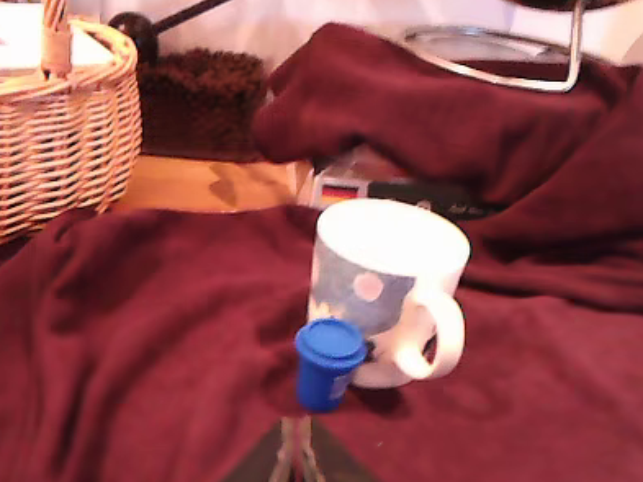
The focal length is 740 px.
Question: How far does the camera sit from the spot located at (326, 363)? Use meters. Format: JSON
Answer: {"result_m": 0.365}

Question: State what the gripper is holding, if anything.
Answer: The gripper is not holding anything.

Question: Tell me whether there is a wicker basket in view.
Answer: Yes, there is.

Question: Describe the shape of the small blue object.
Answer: It is roughly cylindrical, with a wider round rim at the top.

